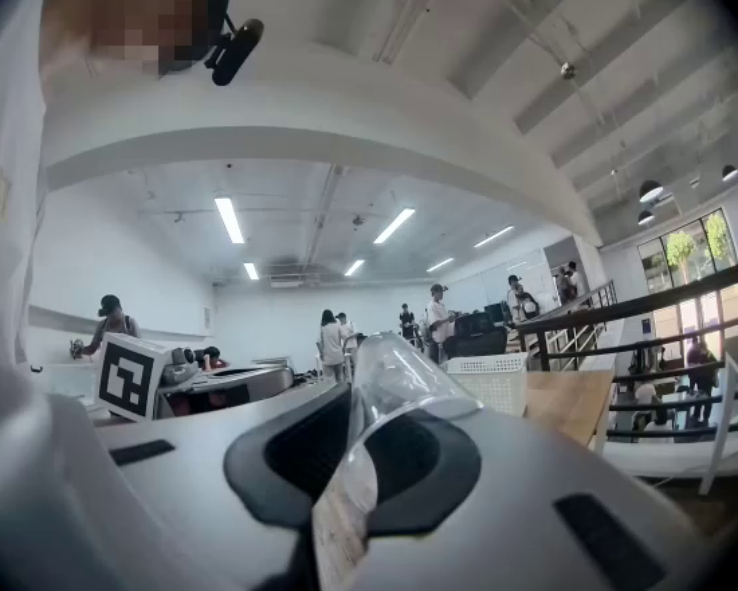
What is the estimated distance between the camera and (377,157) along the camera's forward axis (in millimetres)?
1077

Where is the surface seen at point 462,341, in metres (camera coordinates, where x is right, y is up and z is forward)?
(0.752, -0.377, 1.560)

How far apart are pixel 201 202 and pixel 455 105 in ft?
12.196

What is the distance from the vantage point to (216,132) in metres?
0.661

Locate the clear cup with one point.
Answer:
(385,367)

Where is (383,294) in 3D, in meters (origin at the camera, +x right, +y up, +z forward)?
(0.469, 0.021, 6.702)

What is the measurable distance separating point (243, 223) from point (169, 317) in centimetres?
247.7

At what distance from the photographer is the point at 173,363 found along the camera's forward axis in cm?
15.8

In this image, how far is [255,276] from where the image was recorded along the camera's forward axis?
4448mm

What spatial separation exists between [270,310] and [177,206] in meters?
3.760

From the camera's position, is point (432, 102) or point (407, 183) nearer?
point (432, 102)

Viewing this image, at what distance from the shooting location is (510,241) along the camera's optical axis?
4.911 metres

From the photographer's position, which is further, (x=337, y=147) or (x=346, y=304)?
(x=346, y=304)

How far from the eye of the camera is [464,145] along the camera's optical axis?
1.350 meters

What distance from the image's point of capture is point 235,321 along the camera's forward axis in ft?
16.913

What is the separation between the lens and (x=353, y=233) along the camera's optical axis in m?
4.822

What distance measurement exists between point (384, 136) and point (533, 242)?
5.351 meters

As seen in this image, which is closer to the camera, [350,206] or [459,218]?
[350,206]
